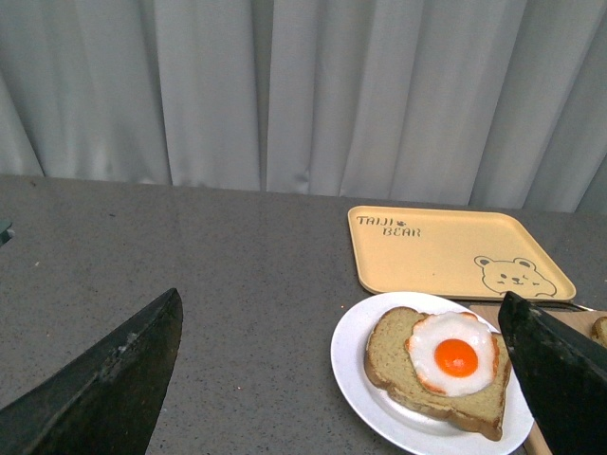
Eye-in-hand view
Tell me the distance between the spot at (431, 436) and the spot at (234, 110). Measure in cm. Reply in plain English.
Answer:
As the crow flies, the spot at (431, 436) to the spot at (234, 110) is 55.9 cm.
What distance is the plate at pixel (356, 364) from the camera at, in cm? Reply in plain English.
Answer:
Relative to the camera, the plate at pixel (356, 364) sits at a depth of 39.2 cm.
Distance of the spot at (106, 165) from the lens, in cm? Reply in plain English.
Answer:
The estimated depth of the spot at (106, 165) from the camera is 74.3 cm.
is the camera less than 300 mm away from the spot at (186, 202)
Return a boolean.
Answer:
False
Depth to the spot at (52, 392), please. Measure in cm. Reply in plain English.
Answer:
Seen from the camera, the spot at (52, 392) lies at a depth of 6.3 cm.
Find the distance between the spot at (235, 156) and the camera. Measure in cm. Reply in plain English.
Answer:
The spot at (235, 156) is at a depth of 70.7 cm.
